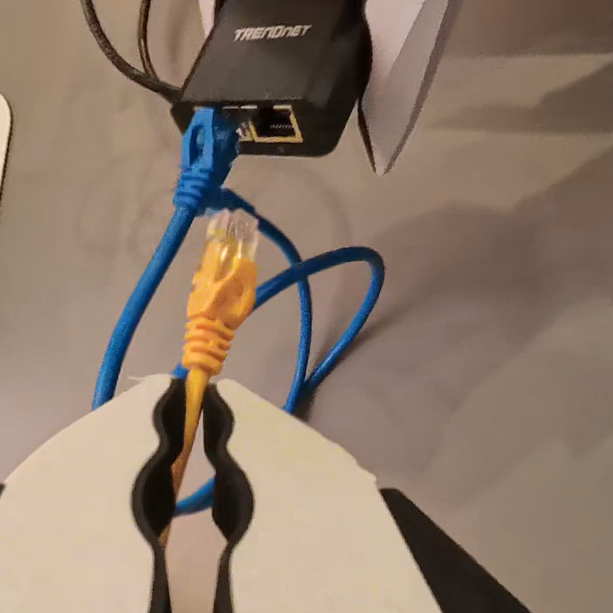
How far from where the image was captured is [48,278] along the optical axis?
421 millimetres

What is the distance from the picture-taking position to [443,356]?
324 millimetres

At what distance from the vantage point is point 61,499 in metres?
0.081

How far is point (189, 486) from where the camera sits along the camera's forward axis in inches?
13.83

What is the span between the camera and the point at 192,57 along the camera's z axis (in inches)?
16.27

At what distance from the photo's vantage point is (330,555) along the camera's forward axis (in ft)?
0.255

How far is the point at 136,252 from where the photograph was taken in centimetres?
39.9
